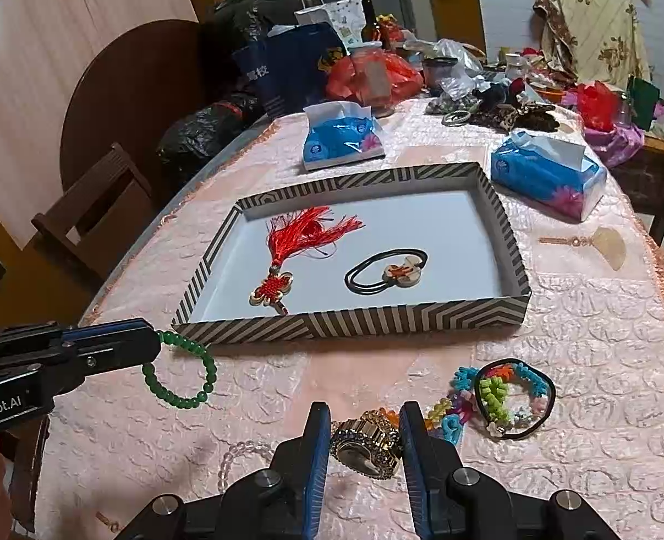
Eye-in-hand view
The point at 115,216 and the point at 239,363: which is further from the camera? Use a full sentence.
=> Between the point at 115,216 and the point at 239,363, the object deeper in the scene is the point at 115,216.
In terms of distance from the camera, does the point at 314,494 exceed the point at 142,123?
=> No
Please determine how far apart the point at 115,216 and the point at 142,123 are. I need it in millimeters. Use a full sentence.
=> The direct distance between the point at 115,216 and the point at 142,123 works out to 409 millimetres.
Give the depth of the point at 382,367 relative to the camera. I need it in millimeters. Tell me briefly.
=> The depth of the point at 382,367 is 255 millimetres.
